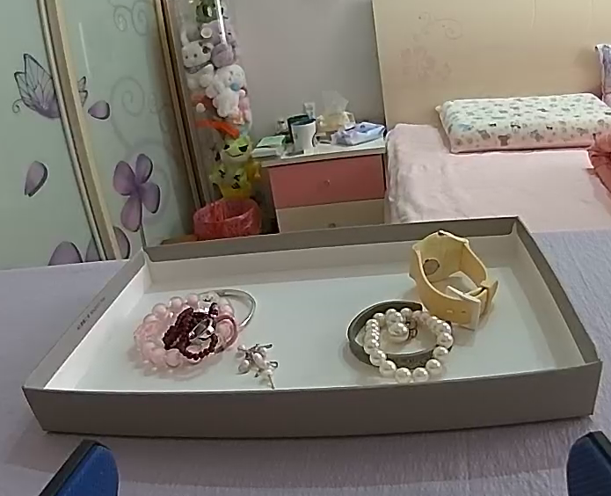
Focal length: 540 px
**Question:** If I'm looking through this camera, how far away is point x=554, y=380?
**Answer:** approximately 0.235 meters

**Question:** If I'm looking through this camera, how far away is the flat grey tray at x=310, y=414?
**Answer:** approximately 0.259 meters

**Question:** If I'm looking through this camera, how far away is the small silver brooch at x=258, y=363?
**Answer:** approximately 0.333 meters

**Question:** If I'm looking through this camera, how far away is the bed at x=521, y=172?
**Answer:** approximately 1.520 meters

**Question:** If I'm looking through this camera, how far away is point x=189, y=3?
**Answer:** approximately 2.051 meters

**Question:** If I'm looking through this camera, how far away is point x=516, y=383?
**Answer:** approximately 0.237 meters

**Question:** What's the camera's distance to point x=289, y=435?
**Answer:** approximately 0.268 meters

